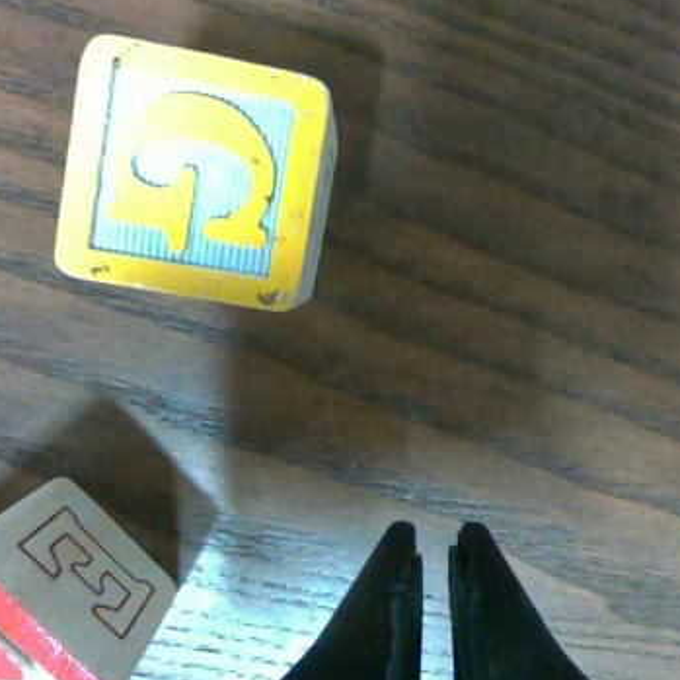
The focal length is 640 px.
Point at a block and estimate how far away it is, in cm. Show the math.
Position in the image: (203, 129)
Edge pixels: (178, 293), (217, 56)
Size in the image = sqrt((217 - 178)**2 + (293 - 56)**2) = 240 px
True size ~ 3.0 cm
Distance = focal length * true size / size in the image = 640 * 3.0 / 240 = 8.0 cm
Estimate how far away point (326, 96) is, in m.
0.08
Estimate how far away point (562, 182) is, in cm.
11.5
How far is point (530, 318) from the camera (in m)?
0.12
